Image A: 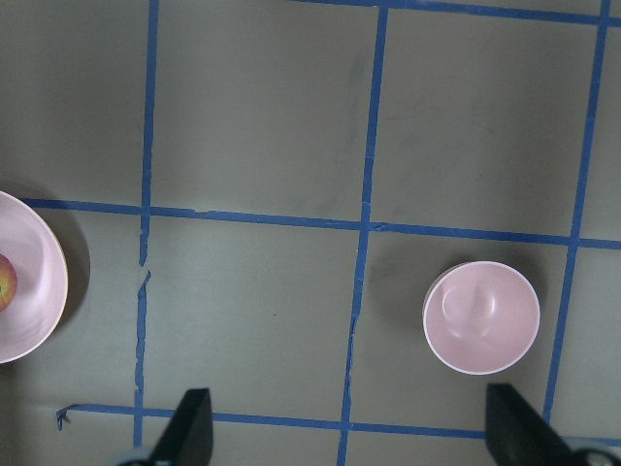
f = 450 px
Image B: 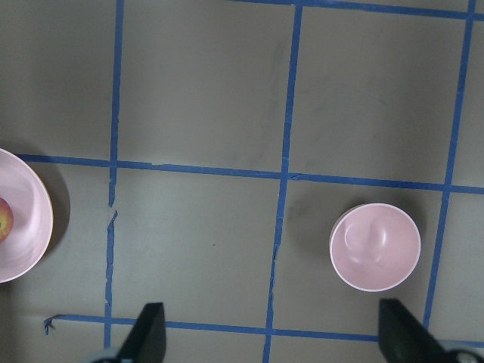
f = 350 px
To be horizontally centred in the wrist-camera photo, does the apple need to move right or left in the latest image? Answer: right
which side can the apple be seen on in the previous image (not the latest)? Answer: left
